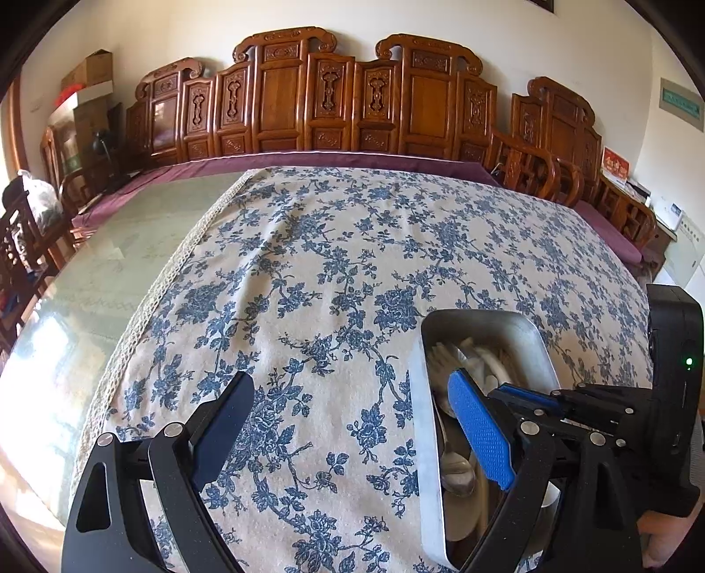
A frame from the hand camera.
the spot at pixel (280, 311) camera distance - 28.6 cm
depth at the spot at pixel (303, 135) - 109.8 cm
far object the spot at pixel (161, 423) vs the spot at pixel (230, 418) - the spot at pixel (161, 423)
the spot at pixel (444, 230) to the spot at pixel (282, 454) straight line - 39.5 cm
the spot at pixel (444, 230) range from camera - 42.2 cm
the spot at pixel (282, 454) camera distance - 18.3 cm
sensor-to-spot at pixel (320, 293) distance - 30.9 cm
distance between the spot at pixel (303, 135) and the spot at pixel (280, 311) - 114.1 cm
